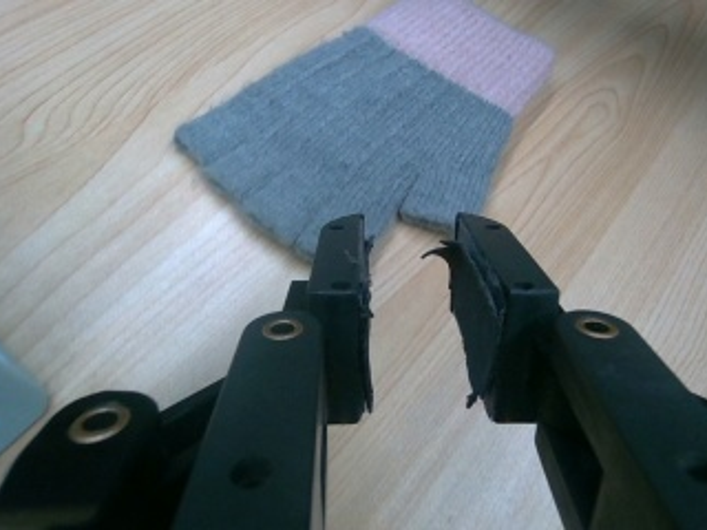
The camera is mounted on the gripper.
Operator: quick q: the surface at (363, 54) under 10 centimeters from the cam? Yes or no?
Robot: No.
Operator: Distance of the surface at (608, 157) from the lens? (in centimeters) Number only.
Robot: 21.6
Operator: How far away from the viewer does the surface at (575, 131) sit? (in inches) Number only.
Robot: 8.7
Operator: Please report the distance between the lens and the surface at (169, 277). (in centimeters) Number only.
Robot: 16.9
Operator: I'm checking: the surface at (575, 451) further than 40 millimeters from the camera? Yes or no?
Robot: Yes.
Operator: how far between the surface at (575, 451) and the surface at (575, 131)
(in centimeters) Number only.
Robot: 19.0
